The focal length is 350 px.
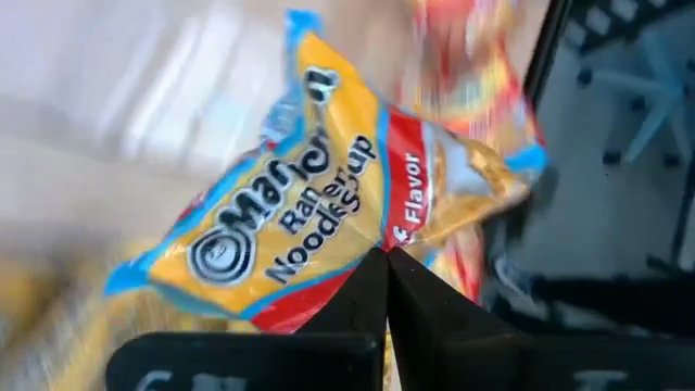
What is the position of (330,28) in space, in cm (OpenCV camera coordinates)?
(-2.0, -16.7, 34.2)

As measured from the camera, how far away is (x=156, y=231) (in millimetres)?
281

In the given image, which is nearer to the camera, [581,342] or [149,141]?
[581,342]

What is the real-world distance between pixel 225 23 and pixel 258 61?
0.140ft

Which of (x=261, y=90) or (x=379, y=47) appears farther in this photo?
(x=379, y=47)

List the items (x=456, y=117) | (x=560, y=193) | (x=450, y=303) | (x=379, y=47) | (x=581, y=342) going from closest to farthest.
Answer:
(x=581, y=342)
(x=450, y=303)
(x=456, y=117)
(x=379, y=47)
(x=560, y=193)

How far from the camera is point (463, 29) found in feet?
1.130

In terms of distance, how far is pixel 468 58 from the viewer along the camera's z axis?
0.351 meters

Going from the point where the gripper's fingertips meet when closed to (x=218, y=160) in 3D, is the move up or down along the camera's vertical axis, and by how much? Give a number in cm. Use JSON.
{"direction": "up", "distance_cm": 5.2}

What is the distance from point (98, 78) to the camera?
274 millimetres

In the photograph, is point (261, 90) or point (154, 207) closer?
point (154, 207)

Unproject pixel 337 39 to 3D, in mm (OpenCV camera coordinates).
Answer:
(-13, -157, 344)

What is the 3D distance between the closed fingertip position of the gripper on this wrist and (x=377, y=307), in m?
0.043

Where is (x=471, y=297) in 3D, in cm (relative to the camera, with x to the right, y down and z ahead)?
(11.0, 8.9, 31.8)

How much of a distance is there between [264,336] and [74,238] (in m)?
0.303

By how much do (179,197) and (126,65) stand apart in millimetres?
114

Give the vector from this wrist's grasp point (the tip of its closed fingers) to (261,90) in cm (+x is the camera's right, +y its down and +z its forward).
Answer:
(-9.1, -11.7, 20.6)

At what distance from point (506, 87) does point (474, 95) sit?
0.040 metres

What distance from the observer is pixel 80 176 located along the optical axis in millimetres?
267

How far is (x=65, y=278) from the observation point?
0.259 meters

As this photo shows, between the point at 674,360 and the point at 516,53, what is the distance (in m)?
0.461

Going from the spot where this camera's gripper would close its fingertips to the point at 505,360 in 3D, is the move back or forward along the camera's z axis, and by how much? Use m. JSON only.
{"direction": "back", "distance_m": 0.071}

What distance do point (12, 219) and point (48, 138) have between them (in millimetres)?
64

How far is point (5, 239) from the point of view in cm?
25.0

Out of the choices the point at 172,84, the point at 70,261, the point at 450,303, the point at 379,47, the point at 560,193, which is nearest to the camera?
the point at 450,303

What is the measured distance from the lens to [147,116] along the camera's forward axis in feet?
0.932

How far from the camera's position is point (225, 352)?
0.116 feet
